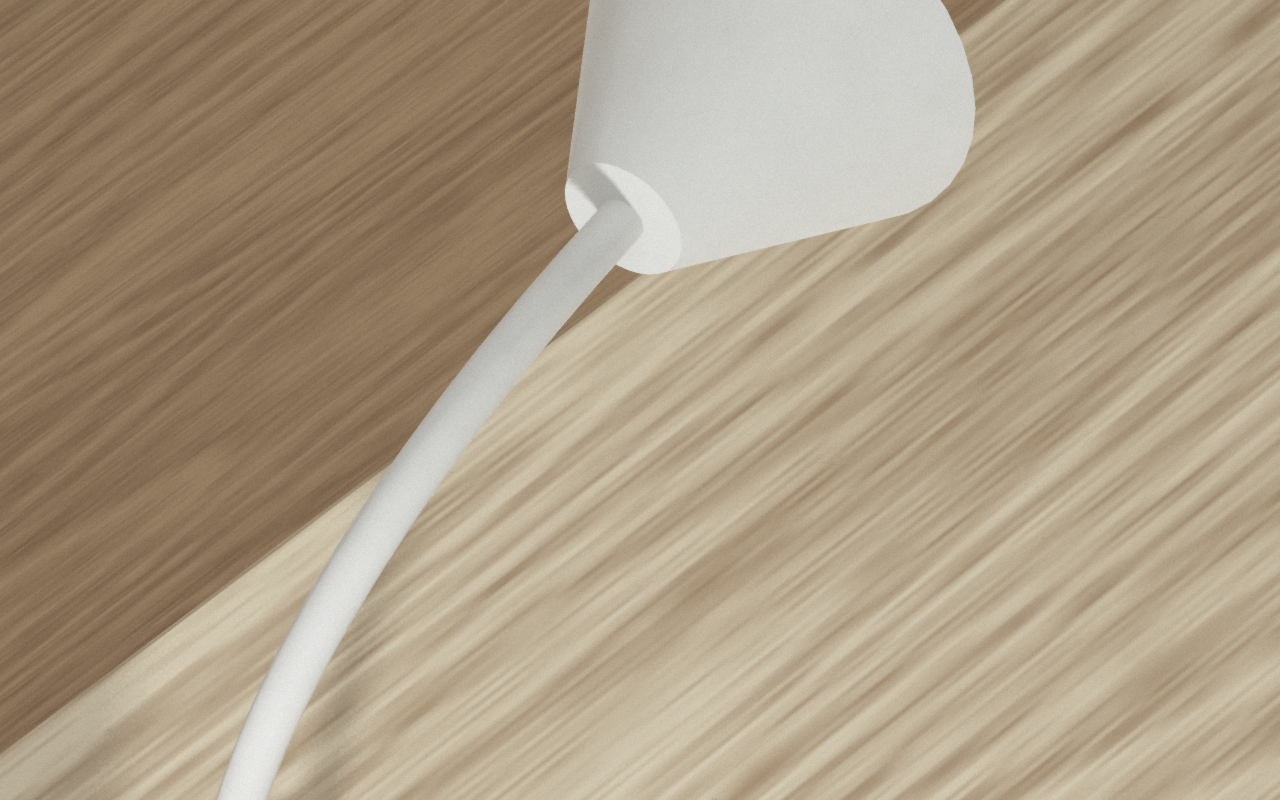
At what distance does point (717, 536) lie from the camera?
1356 millimetres

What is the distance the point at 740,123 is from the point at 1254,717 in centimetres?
46.5

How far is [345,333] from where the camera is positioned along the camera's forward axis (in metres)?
2.122

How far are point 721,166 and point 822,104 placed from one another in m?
0.035

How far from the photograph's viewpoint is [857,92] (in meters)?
0.986

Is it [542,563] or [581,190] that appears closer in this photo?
[581,190]

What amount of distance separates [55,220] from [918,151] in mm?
1221

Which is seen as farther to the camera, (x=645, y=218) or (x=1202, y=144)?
(x=1202, y=144)

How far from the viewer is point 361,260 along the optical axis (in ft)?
7.005

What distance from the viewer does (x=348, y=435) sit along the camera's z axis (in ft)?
6.903

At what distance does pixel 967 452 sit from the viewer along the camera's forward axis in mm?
1365

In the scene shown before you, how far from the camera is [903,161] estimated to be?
1008 millimetres

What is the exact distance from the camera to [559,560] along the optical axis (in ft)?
4.441

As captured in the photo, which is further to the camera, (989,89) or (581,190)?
(989,89)

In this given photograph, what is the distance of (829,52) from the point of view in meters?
0.980

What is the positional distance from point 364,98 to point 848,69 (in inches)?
47.61

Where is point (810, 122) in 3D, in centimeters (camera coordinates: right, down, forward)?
(4.9, -8.0, 98.2)

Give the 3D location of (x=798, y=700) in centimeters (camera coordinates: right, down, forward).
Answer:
(6.2, 11.8, 133.8)

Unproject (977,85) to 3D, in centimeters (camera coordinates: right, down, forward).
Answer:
(14.0, -13.0, 140.9)

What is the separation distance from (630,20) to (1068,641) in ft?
1.448

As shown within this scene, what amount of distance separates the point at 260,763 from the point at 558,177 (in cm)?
120.4
